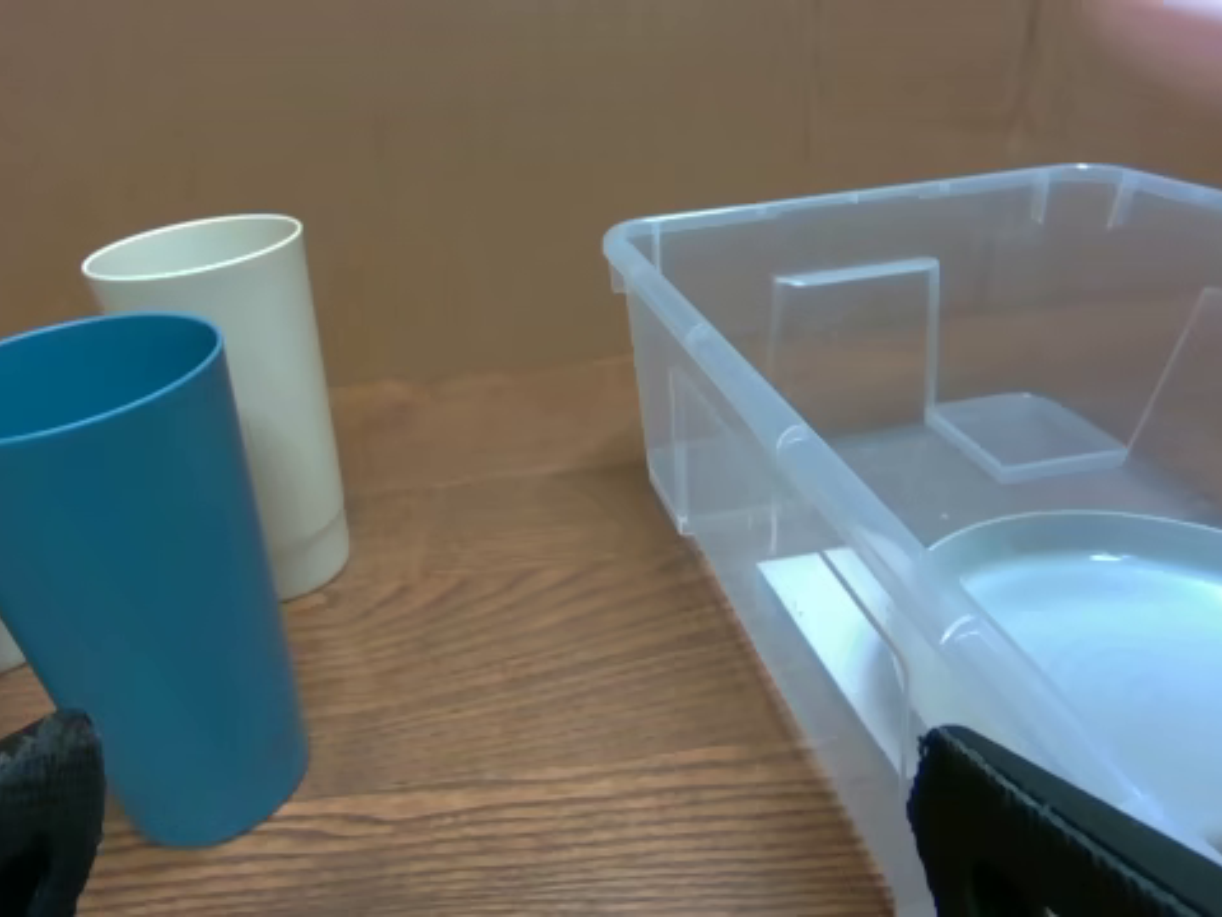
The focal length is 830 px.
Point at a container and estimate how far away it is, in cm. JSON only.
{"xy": [983, 370], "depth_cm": 47.0}
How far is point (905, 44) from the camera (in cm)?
52.8
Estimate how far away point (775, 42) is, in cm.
52.2
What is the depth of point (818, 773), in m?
0.284
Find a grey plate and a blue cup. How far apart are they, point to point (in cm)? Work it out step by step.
Grey plate: at (1159, 610), depth ≈ 31.0 cm
Blue cup: at (62, 434), depth ≈ 19.9 cm
Offset across the image ≈ 35.9 cm
Depth offset = 31.0 − 19.9 = 11.1 cm
Straight-line distance = √(offset across the image² + depth offset²) = √(35.9² + 11.1²) = 37.6 cm
